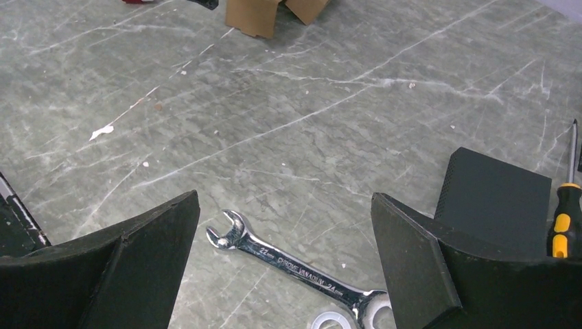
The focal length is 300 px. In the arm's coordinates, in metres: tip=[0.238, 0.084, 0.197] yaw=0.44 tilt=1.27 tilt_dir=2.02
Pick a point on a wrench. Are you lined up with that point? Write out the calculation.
Wrench: pixel (362, 301)
Spot straight below the gripper: (297, 248)
Offset right in the picture ≈ 0.066 m
Offset up in the picture ≈ -0.053 m
Picture right, in the arm's axes = (cos(yaw), sin(yaw)) = (cos(0.44), sin(0.44)) = (0.905, 0.426)
Picture up, in the arm's axes = (-sin(yaw), cos(yaw)) = (-0.426, 0.905)
Move = offset right × picture right + offset up × picture up = 0.066 × (0.905, 0.426) + (-0.053) × (-0.426, 0.905) = (0.082, -0.020) m
New position = tip + move = (0.238, 0.084) + (0.082, -0.020) = (0.320, 0.064) m
Distance to move = √(0.082² + (-0.020)²) = 0.084 m
Lined up (within 0.02 m)? 0.084 ≥ 0.02, so no
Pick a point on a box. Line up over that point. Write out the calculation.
Box: pixel (251, 14)
Spot straight below the gripper: (297, 248)
Offset right in the picture ≈ -0.066 m
Offset up in the picture ≈ 0.321 m
Picture right, in the arm's axes = (cos(yaw), sin(yaw)) = (cos(0.44), sin(0.44)) = (0.905, 0.426)
Picture up, in the arm's axes = (-sin(yaw), cos(yaw)) = (-0.426, 0.905)
Move = offset right × picture right + offset up × picture up = -0.066 × (0.905, 0.426) + 0.321 × (-0.426, 0.905) = (-0.196, 0.262) m
New position = tip + move = (0.238, 0.084) + (-0.196, 0.262) = (0.042, 0.346) m
Distance to move = √((-0.196)² + 0.262²) = 0.327 m
Lined up already (within 0.02 m)? 0.327 ≥ 0.02, so no
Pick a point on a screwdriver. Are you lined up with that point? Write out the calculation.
Screwdriver: pixel (564, 236)
Spot straight below the gripper: (297, 248)
Offset right in the picture ≈ 0.270 m
Offset up in the picture ≈ 0.008 m
Picture right, in the arm's axes = (cos(yaw), sin(yaw)) = (cos(0.44), sin(0.44)) = (0.905, 0.426)
Picture up, in the arm's axes = (-sin(yaw), cos(yaw)) = (-0.426, 0.905)
Move = offset right × picture right + offset up × picture up = 0.270 × (0.905, 0.426) + 0.008 × (-0.426, 0.905) = (0.241, 0.122) m
New position = tip + move = (0.238, 0.084) + (0.241, 0.122) = (0.479, 0.206) m
Distance to move = √(0.241² + 0.122²) = 0.270 m
Lined up (within 0.02 m)? 0.270 ≥ 0.02, so no
